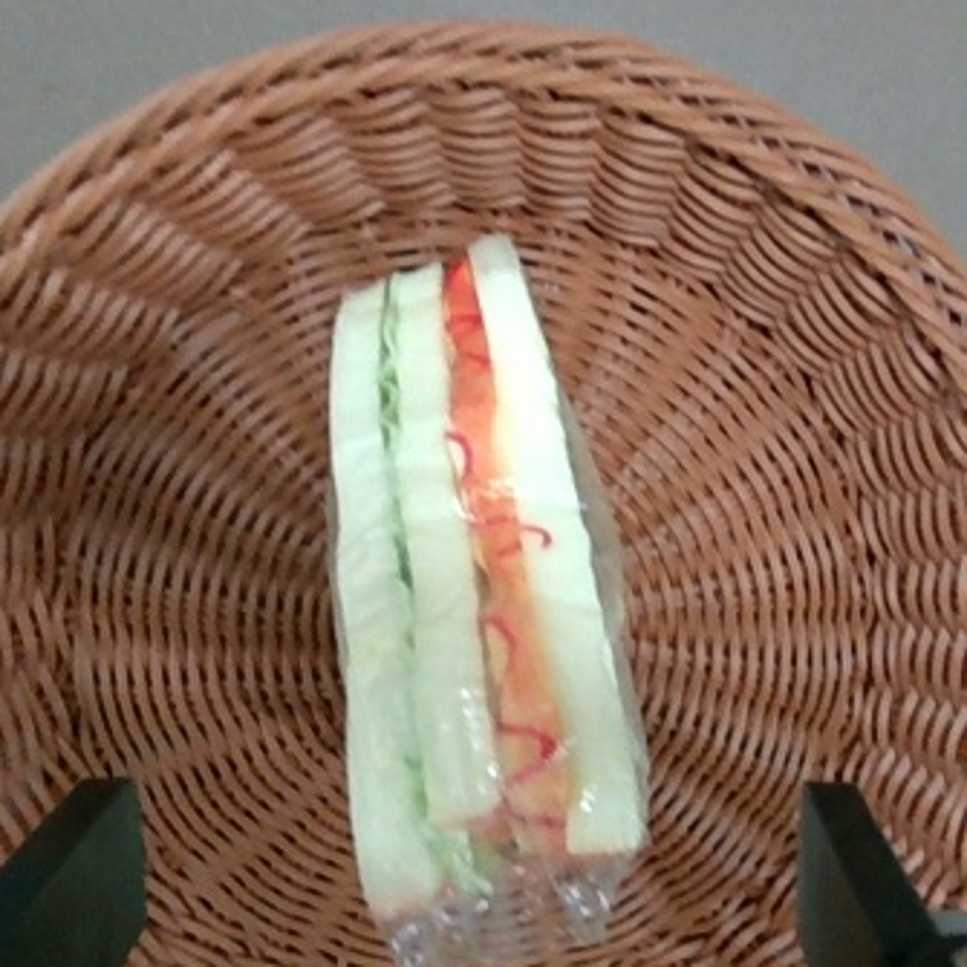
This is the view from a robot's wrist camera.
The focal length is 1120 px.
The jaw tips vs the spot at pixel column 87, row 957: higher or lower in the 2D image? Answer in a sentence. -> In the 2D image, the jaw tips appear higher than the spot at pixel column 87, row 957.
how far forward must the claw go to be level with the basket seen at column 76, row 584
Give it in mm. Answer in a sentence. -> Along the tool axis, the basket seen at column 76, row 584 sits beyond the tool tip by 133 mm.
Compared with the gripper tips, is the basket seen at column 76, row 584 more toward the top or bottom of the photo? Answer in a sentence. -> The basket seen at column 76, row 584 is closer to the top edge than the gripper tips.
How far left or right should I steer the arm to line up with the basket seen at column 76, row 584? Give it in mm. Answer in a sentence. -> To be in line with the basket seen at column 76, row 584, the fingertips should slide 115 mm to the left.
